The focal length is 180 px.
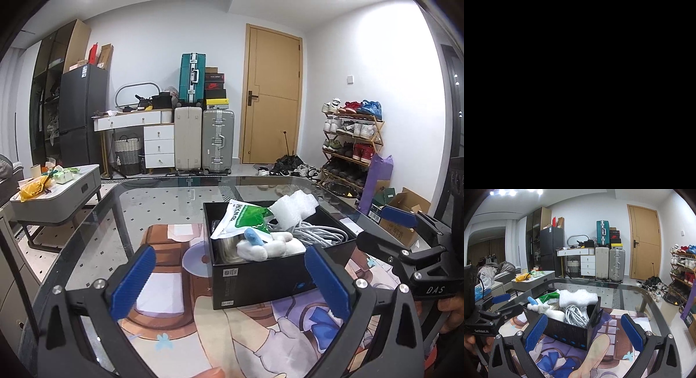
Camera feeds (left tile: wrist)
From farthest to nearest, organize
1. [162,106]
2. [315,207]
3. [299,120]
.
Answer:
[299,120], [162,106], [315,207]

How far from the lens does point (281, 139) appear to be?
2.56m

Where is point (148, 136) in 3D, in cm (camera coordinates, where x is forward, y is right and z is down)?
(173.9, -91.2, -62.4)

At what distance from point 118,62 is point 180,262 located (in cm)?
273.5

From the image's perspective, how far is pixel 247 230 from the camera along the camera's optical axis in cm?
14.6

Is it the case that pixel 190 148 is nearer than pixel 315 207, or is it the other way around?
pixel 315 207

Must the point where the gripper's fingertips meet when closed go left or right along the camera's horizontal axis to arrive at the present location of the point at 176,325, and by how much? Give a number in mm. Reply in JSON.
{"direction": "left", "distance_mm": 56}

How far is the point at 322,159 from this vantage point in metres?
2.15

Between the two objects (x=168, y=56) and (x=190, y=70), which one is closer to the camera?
(x=190, y=70)

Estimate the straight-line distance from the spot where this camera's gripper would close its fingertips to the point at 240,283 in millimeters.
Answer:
54

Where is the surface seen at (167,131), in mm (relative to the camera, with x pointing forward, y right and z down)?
(1771, -692, -674)

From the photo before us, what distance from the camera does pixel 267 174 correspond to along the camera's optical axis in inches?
69.84

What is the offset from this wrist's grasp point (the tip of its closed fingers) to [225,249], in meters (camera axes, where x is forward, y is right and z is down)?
(0.048, -0.005, 0.024)

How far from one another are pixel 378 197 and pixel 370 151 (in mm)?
402

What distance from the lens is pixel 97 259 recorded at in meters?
0.21

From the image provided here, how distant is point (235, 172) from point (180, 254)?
1.97 m

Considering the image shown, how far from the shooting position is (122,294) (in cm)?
6.1

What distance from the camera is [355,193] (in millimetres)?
955

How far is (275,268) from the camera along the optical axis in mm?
152

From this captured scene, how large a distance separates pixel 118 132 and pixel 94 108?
0.51 metres

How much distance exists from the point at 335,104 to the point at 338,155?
54.9cm

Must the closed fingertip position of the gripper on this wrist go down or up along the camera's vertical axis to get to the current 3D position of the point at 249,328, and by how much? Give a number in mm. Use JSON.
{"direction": "down", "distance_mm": 104}

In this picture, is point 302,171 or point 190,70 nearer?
point 190,70

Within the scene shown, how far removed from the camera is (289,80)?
220.3 cm

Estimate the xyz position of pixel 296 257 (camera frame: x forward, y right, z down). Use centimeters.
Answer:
(15.3, 6.3, 6.1)

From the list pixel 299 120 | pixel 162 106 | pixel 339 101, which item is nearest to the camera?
pixel 339 101

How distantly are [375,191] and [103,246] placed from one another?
166.0cm
